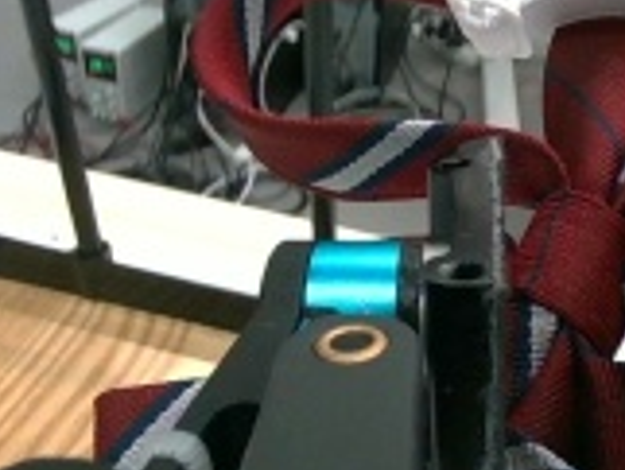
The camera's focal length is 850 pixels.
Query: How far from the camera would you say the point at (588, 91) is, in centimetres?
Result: 9.8 cm
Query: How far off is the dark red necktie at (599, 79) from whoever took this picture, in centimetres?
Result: 9.8 cm
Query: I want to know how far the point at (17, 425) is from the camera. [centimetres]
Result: 29.2 cm
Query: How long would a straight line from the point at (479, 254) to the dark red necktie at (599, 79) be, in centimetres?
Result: 3.5 cm
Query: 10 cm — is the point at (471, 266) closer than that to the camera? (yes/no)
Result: Yes
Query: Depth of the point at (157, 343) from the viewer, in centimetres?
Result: 31.6 cm
